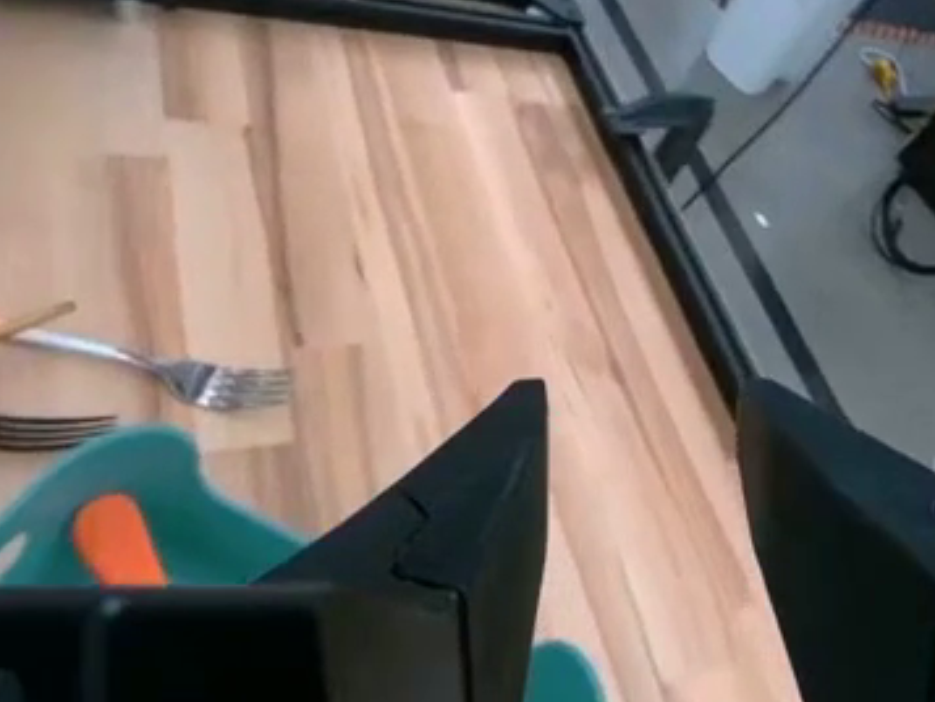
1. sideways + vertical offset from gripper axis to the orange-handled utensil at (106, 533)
17.1 centimetres to the left and 13.0 centimetres down
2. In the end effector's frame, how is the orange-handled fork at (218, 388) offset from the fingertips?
17.4 centimetres to the left, 13.3 centimetres down and 24.5 centimetres forward
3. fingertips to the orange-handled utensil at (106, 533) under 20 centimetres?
no
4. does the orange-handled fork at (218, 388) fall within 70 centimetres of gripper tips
yes
